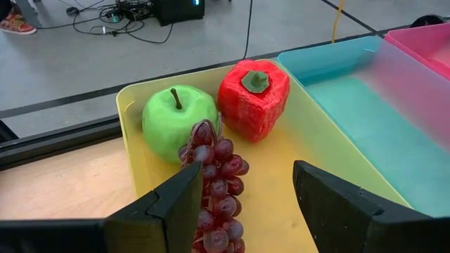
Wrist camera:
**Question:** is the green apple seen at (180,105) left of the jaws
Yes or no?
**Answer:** yes

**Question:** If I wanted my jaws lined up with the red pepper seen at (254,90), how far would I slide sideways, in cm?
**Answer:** 1.6 centimetres to the right

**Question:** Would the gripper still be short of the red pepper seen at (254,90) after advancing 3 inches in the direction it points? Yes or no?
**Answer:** yes

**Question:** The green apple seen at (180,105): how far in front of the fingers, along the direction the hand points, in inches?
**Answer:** 4.0 inches

